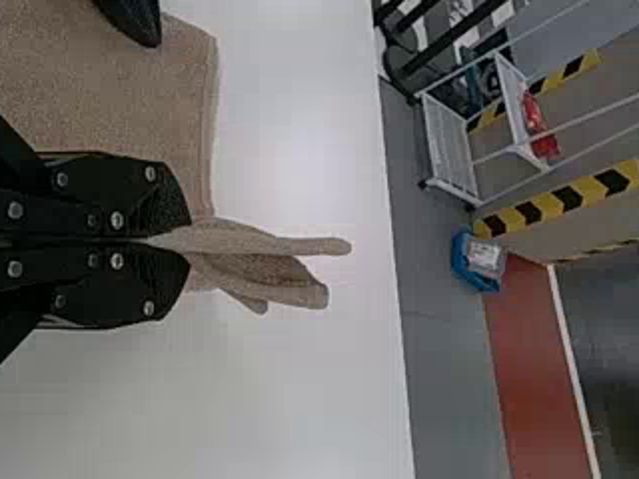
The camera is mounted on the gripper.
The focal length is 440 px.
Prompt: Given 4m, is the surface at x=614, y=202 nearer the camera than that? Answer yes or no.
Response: Yes.

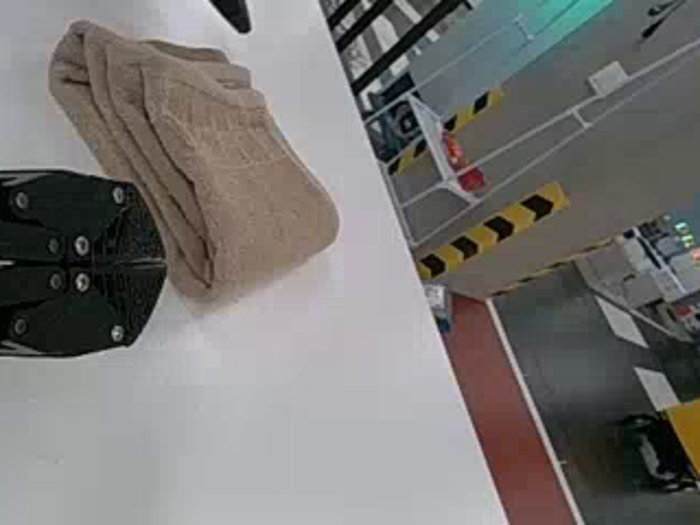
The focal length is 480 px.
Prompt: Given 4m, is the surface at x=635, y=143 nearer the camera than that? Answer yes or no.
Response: Yes.

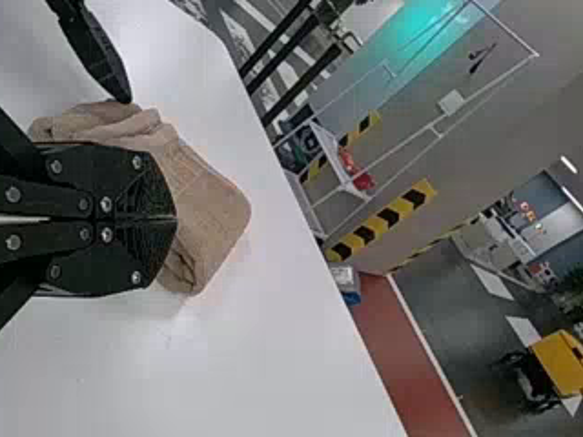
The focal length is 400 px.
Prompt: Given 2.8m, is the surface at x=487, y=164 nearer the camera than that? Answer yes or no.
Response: Yes.

